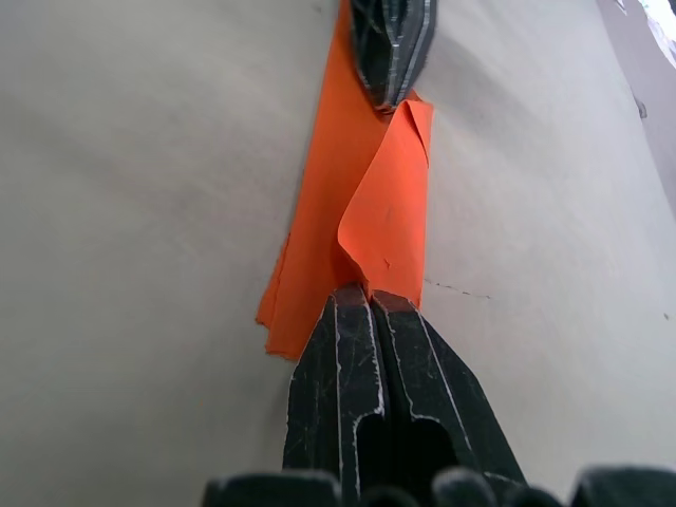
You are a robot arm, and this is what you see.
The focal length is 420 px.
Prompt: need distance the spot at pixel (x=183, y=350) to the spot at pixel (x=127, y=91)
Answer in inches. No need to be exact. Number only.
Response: 2

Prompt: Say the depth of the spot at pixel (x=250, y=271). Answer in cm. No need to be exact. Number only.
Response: 9

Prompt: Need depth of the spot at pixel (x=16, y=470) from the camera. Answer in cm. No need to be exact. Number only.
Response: 6

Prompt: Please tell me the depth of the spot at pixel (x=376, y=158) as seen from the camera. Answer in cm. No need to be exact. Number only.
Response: 12

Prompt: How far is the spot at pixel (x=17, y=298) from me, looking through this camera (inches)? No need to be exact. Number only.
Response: 3

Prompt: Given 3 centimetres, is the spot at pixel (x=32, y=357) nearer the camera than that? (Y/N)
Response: N

